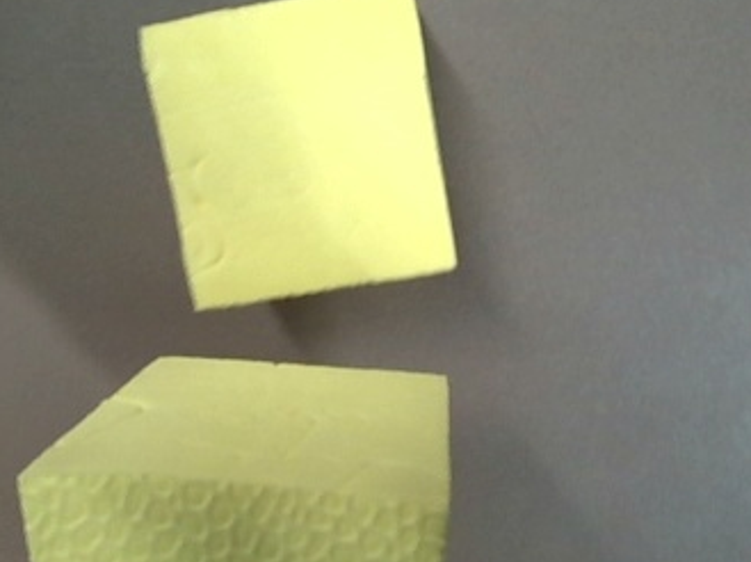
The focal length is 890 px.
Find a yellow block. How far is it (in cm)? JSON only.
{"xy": [293, 110], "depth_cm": 18.8}
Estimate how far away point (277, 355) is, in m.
0.264
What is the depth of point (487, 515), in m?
0.267
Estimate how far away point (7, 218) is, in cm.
26.4
